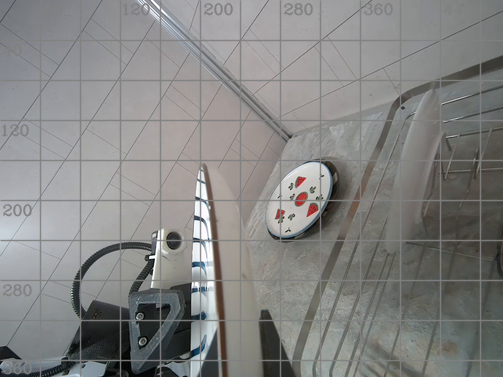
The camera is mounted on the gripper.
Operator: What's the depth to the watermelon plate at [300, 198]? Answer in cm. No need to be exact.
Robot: 54 cm
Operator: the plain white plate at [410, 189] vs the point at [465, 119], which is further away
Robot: the point at [465, 119]
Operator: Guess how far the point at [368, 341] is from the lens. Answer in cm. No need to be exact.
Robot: 29 cm
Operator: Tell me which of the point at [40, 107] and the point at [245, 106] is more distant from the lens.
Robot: the point at [245, 106]
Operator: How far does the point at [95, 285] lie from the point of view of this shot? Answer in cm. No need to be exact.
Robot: 59 cm
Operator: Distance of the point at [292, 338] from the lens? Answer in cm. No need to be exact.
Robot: 38 cm
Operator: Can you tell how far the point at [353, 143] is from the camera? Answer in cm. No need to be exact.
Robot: 53 cm
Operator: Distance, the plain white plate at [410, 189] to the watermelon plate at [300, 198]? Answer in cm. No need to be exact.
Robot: 33 cm
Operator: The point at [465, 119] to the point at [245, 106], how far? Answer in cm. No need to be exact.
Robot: 59 cm
